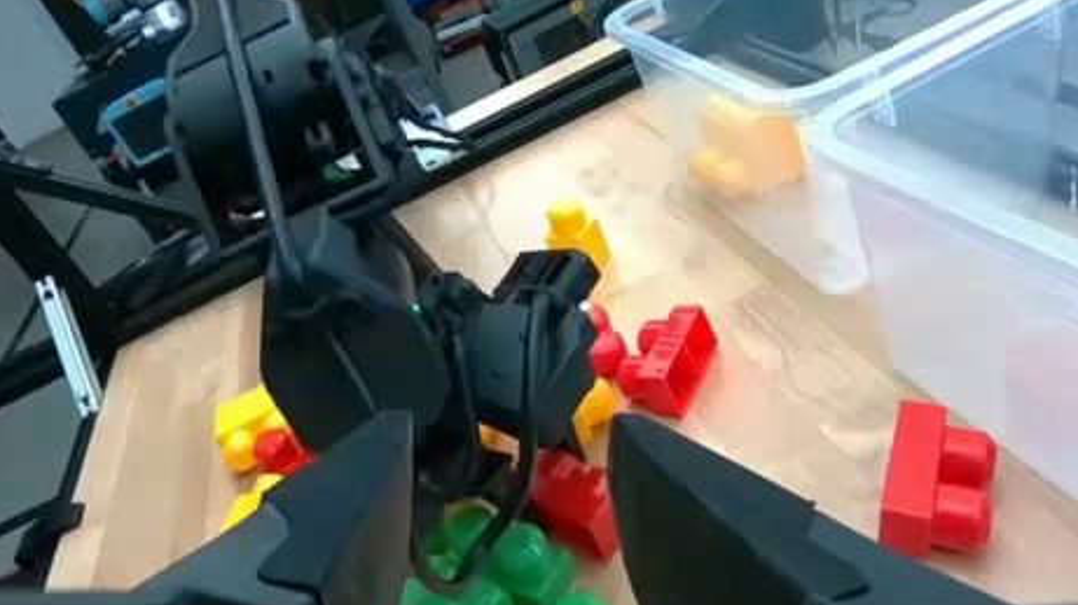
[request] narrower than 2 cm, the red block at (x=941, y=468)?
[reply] no
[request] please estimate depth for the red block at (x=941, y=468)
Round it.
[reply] 32 cm
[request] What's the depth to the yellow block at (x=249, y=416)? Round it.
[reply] 56 cm
